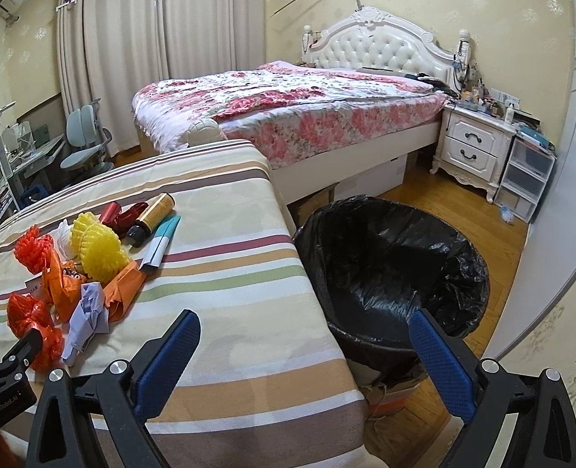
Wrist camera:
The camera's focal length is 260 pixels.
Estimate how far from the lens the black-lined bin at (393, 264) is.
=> approx. 0.399 m
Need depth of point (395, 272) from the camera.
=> approx. 0.397 m
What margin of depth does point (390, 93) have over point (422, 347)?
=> approx. 1.008 m
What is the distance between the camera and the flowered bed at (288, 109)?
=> approx. 0.780 m
